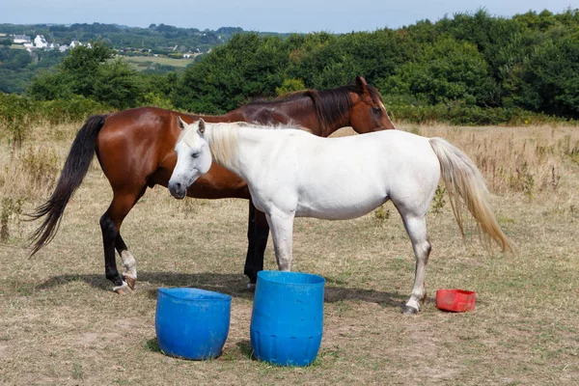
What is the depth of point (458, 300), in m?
6.465
